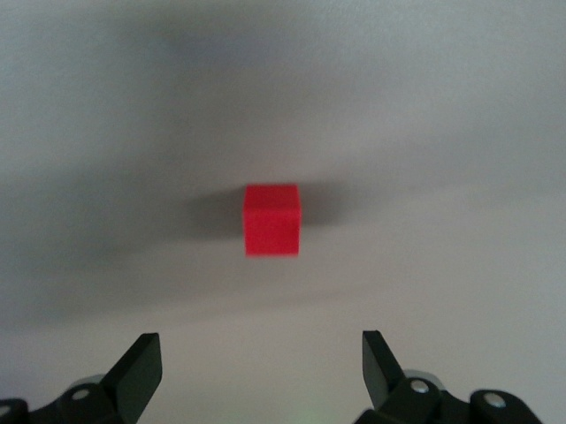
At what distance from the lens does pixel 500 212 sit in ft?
0.822

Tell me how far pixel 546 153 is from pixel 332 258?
0.162 metres

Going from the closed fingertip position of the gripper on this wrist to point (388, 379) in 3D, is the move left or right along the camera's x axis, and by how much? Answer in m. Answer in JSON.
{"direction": "right", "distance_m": 0.045}

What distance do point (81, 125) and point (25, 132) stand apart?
3.6cm

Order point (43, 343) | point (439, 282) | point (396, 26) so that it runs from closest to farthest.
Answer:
point (396, 26), point (439, 282), point (43, 343)

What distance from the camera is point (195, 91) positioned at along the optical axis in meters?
0.201

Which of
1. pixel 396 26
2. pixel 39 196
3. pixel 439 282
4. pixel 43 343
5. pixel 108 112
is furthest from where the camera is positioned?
pixel 43 343

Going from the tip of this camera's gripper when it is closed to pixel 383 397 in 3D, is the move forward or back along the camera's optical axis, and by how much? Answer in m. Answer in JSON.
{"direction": "back", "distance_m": 0.048}

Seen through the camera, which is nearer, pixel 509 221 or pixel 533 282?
pixel 509 221

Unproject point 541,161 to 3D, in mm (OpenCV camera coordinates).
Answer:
(173, -35, 229)

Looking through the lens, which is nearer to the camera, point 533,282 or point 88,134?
point 88,134

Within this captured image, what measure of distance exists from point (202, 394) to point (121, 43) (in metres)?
0.340

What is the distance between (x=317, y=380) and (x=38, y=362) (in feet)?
0.913

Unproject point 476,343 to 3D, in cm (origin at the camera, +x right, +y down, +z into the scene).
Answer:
(18.6, 12.7, 33.0)

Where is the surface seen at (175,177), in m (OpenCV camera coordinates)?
(-0.074, -0.025, 0.231)

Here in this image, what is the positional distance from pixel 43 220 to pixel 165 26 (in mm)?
166

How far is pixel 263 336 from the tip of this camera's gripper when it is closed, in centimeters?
16.4

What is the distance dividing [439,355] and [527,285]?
4.26 inches

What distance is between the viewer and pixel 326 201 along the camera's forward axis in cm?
24.4

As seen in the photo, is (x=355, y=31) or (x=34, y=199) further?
(x=34, y=199)

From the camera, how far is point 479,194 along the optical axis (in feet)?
0.795

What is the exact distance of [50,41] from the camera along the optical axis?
18.5 centimetres

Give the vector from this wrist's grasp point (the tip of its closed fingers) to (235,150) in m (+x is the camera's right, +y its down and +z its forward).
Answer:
(-0.021, -0.100, 0.058)

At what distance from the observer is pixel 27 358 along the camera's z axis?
32.8 cm

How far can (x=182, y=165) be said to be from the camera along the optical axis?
0.226 metres

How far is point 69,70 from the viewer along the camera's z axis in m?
0.193

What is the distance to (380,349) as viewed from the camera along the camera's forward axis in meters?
0.129
